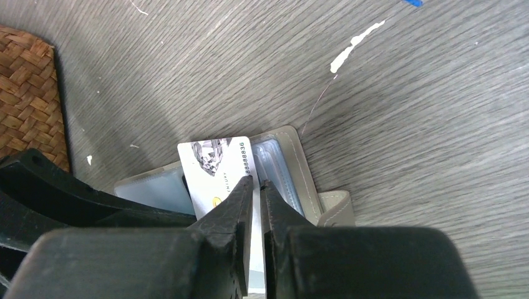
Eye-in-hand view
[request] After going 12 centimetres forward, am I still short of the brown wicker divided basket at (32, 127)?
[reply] no
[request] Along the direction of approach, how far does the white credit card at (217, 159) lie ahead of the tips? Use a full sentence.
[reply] The fingertips would draw level with the white credit card at (217, 159) after a forward move of 2.0 centimetres.
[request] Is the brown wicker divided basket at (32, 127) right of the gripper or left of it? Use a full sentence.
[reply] To center on the brown wicker divided basket at (32, 127), the arm must translate left.
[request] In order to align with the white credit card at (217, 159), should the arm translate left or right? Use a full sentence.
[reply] With respect to the fingers, the white credit card at (217, 159) is located on the left.
